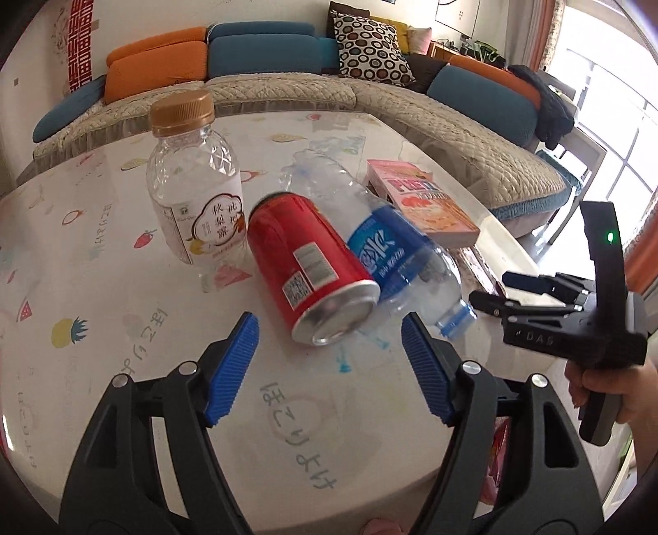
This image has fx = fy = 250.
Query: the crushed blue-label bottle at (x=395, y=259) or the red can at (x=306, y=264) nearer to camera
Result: The red can
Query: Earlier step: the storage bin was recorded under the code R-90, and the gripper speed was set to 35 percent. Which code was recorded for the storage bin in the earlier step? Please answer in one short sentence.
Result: The storage bin was recorded under the code R-90.
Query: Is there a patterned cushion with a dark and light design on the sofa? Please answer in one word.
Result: Yes
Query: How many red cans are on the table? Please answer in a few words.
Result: One red can.
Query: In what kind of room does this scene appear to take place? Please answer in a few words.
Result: A living room.
